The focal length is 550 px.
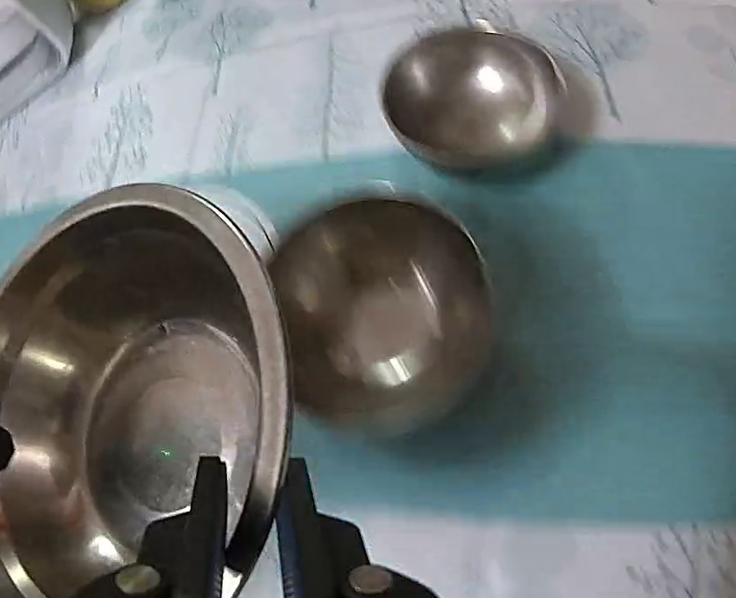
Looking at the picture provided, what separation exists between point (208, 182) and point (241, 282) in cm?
30.3

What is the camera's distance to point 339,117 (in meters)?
0.387

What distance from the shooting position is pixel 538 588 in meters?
0.241

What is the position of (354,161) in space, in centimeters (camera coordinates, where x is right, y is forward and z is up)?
(-0.7, 36.8, 9.4)

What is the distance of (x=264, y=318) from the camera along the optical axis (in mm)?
120

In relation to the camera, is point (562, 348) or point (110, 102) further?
point (110, 102)

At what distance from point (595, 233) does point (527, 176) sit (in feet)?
0.185

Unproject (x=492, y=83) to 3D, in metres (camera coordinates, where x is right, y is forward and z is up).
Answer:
(0.081, 0.314, 0.132)

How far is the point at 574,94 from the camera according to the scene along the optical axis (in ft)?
1.114

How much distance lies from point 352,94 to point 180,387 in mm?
290

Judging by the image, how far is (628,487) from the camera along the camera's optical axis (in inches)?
9.75

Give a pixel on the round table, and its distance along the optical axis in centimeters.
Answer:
(649, 574), 22.7 centimeters

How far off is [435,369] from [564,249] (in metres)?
0.118

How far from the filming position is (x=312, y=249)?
281 mm

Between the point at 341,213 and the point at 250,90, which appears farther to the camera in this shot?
the point at 250,90

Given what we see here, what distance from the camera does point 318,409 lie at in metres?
0.246

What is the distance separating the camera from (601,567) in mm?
236

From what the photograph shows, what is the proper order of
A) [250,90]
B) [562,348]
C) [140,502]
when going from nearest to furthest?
[140,502], [562,348], [250,90]
